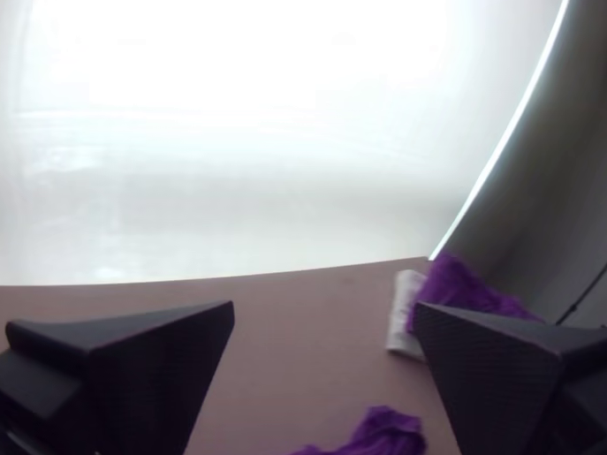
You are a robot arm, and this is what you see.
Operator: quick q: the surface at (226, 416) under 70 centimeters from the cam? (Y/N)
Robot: Y
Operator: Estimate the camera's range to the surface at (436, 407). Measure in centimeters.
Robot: 39.3
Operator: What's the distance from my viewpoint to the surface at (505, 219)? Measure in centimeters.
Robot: 129.3
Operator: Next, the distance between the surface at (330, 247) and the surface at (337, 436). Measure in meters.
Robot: 0.507
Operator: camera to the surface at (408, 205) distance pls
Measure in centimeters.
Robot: 82.5
